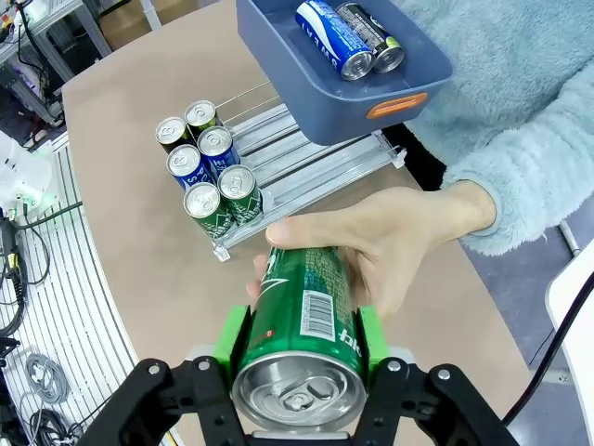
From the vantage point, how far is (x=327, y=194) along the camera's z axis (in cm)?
58.4

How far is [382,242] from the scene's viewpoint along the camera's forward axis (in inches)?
8.89

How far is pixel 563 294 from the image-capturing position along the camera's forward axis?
527 millimetres

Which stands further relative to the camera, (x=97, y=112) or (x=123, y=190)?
(x=97, y=112)

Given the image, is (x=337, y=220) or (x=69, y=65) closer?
(x=337, y=220)

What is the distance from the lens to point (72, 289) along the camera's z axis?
2.240 feet

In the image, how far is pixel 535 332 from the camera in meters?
1.35

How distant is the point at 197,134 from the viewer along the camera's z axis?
517mm

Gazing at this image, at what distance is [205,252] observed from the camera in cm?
56.5

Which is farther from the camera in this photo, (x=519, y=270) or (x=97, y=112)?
(x=519, y=270)

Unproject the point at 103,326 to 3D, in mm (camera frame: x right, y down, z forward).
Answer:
(-442, 218, 658)

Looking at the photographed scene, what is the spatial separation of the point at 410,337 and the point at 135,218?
0.54m

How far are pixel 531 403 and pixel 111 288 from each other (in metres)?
1.85

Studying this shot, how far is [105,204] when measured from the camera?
59.7 centimetres

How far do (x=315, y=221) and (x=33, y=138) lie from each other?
2334 millimetres

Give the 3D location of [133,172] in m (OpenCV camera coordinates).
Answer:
(-0.330, -0.120, 0.615)

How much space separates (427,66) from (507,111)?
0.14 m
